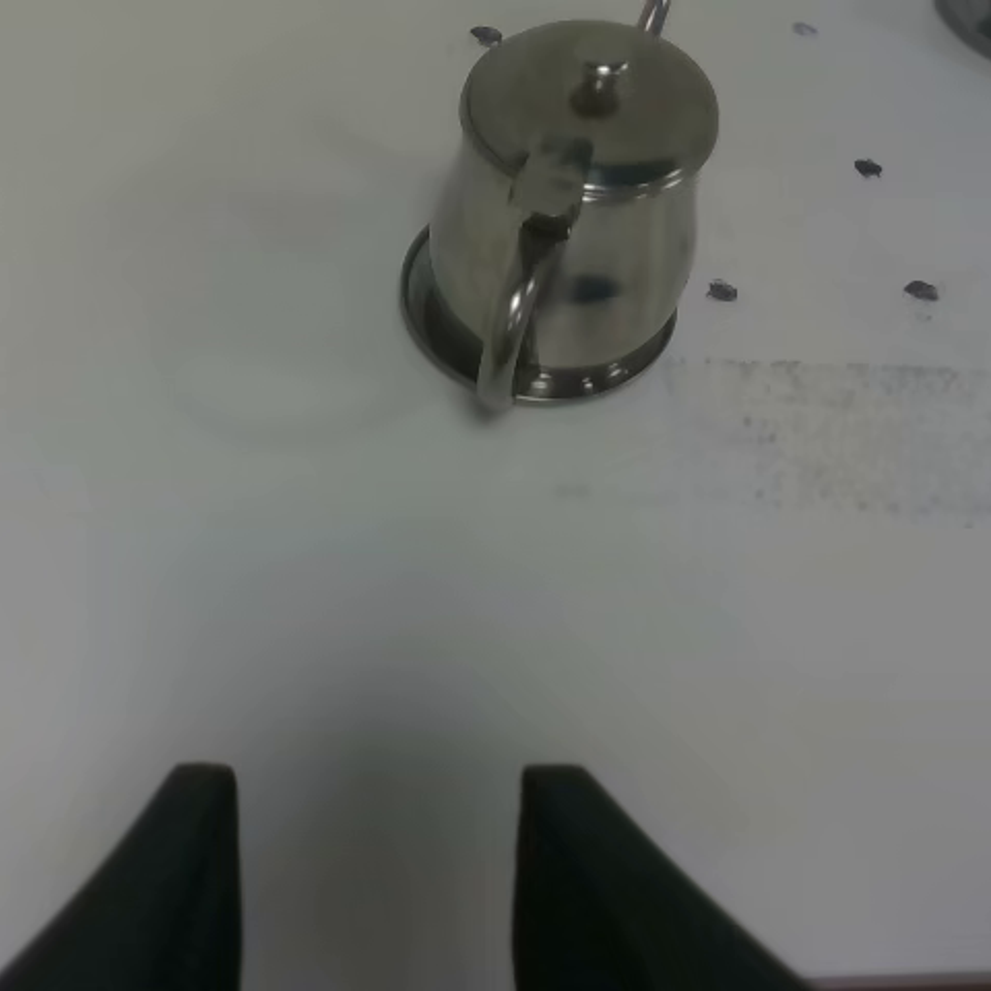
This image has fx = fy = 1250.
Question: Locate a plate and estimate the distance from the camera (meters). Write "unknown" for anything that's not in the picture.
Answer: (420, 310), 0.426 m

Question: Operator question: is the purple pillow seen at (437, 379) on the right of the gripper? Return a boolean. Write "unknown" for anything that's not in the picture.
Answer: unknown

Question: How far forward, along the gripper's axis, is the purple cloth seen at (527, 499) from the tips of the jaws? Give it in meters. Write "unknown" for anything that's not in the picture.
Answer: unknown

